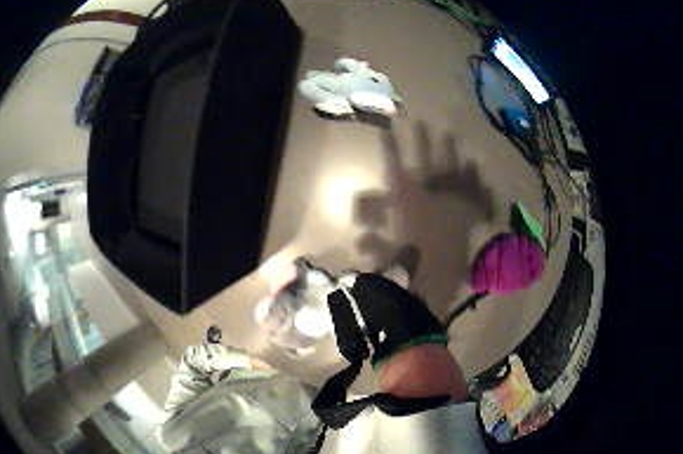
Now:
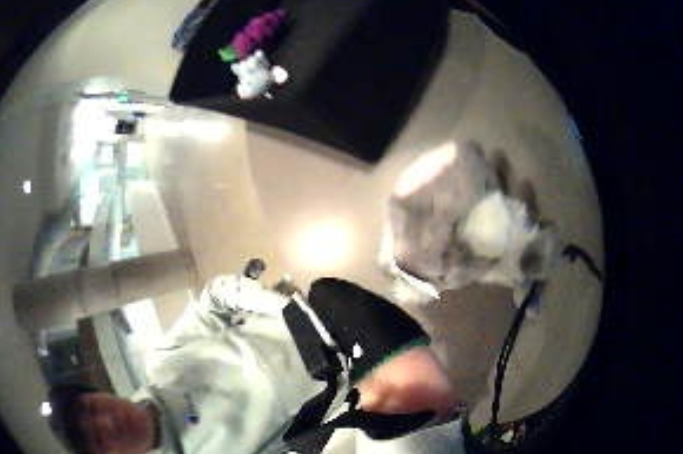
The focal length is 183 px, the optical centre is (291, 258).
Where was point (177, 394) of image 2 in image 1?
[195, 449]
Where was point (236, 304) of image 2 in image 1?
[212, 367]
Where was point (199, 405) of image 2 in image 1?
[216, 448]
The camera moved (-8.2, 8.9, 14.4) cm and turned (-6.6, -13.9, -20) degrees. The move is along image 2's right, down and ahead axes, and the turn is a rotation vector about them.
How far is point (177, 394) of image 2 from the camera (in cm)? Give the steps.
Match in image 1: (195, 449)
Lens distortion: too large to triangulate
Depth by eye ≈ 27.1 cm
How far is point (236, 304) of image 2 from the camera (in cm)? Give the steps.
Match in image 1: (212, 367)
Lens distortion: too large to triangulate
Depth by eye ≈ 45.2 cm
